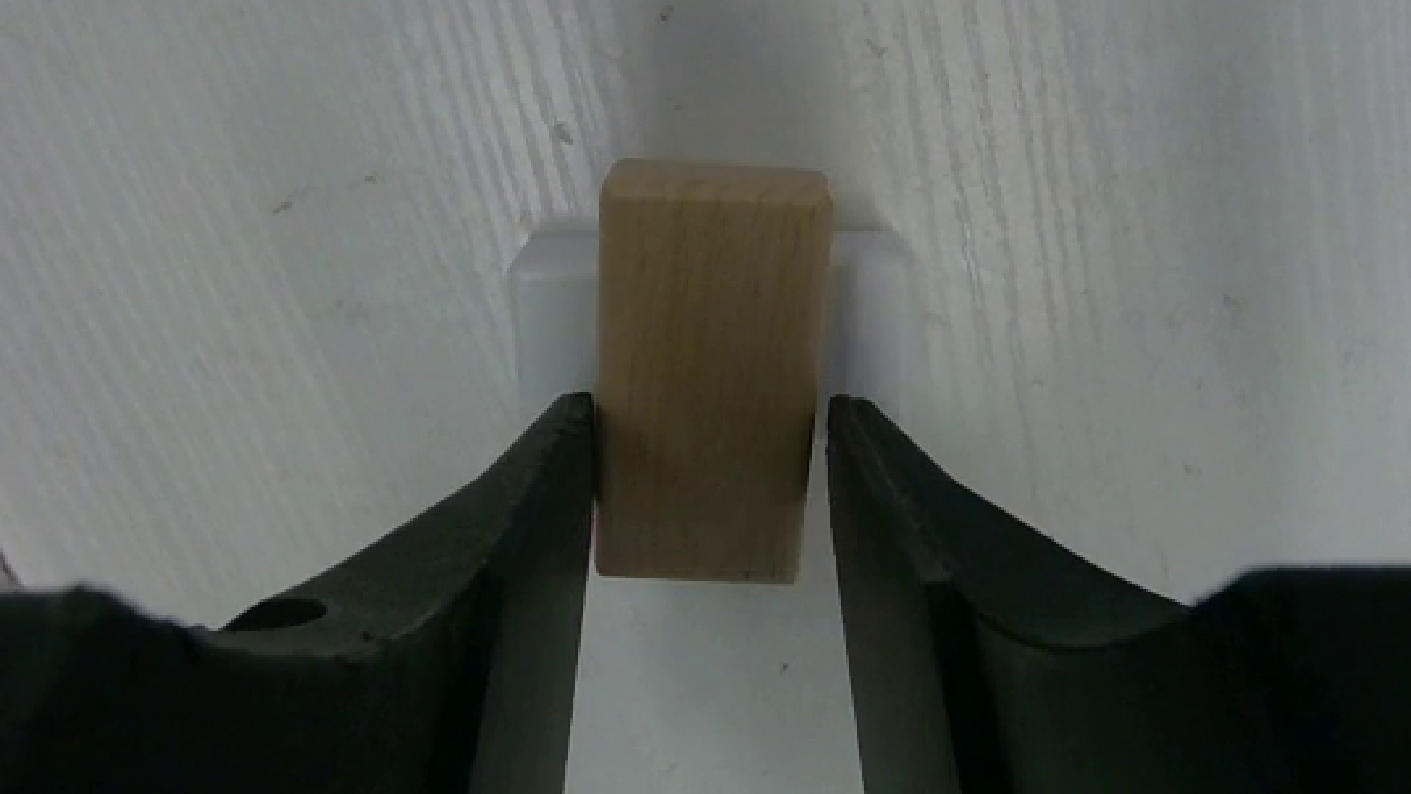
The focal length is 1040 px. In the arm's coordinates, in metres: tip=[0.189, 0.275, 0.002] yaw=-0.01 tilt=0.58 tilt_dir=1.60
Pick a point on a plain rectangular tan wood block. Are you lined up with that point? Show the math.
Plain rectangular tan wood block: at (713, 253)
Spot straight below the gripper: (720, 395)
Gap right in the picture ≈ -0.001 m
Gap up in the picture ≈ 0.024 m
Picture right, in the arm's axes = (cos(yaw), sin(yaw)) = (cos(-0.01), sin(-0.01)) = (1.000, -0.010)
Picture up, in the arm's axes = (-sin(yaw), cos(yaw)) = (0.010, 1.000)
Move = gap right × picture right + gap up × picture up = -0.001 × (1.000, -0.010) + 0.024 × (0.010, 1.000) = (-0.001, 0.024) m
New position = tip + move = (0.189, 0.275) + (-0.001, 0.024) = (0.188, 0.299) m
Length of the move = √((-0.001)² + 0.024²) = 0.024 m
Lined up (within 0.02 m)? 0.024 ≥ 0.02, so no
